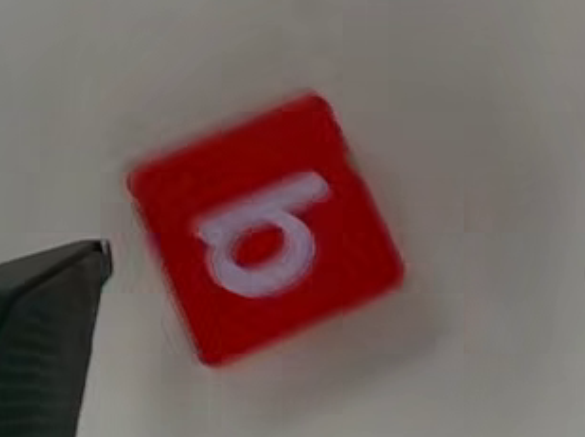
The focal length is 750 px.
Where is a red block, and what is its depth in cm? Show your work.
Position in the image: (260, 216)
Opposite edges: (165, 271), (365, 184)
Size in the image = √((365 − 165)² + (271 − 184)²) = 218 px
Real size ≈ 3.5 cm
Distance = focal length × real size ÷ size in the image = 750 × 3.5 ÷ 218 = 12.0 cm
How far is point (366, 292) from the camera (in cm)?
12.2
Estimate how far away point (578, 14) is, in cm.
14.9
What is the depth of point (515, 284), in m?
0.134
